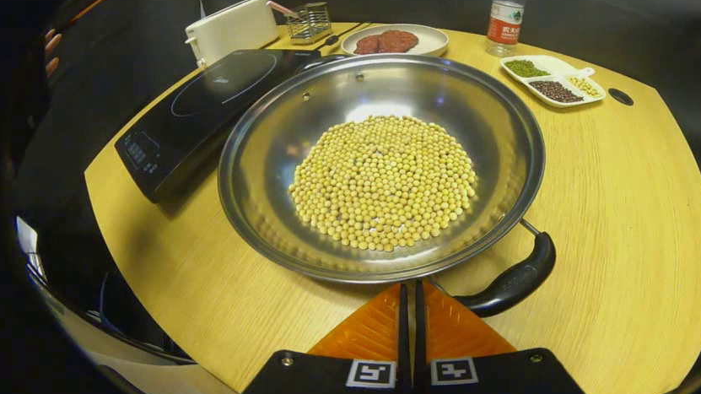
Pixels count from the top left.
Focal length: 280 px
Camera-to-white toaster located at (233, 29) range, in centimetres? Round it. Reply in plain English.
Estimated at 47 centimeters.
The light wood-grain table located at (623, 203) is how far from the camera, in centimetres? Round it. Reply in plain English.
Maybe 17 centimeters.
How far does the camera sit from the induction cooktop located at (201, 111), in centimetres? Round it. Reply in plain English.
Around 32 centimeters.
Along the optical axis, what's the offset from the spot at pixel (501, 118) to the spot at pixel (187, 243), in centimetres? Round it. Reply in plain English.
The gap is 5 centimeters.
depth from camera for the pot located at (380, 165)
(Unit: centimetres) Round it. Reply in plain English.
25 centimeters from the camera.
